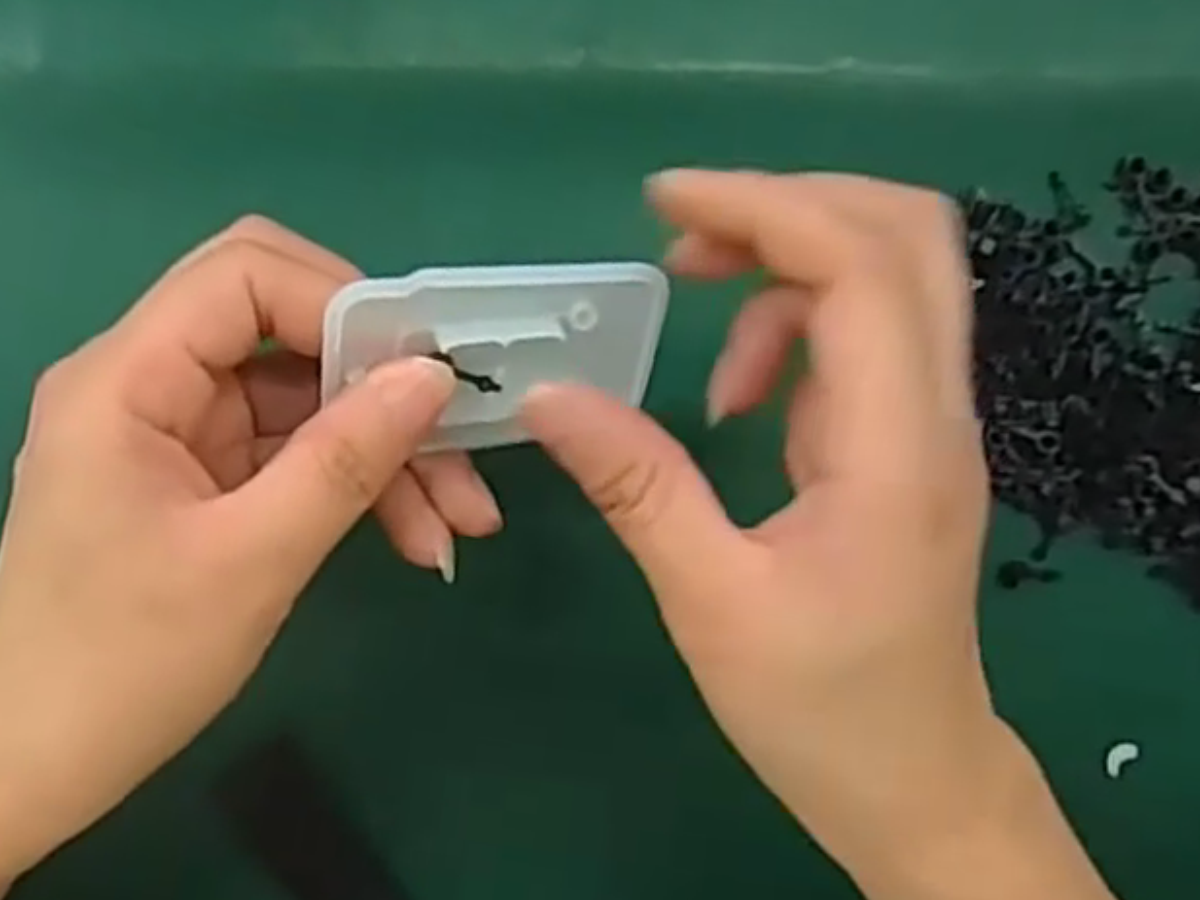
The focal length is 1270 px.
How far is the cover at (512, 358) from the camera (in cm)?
25.3
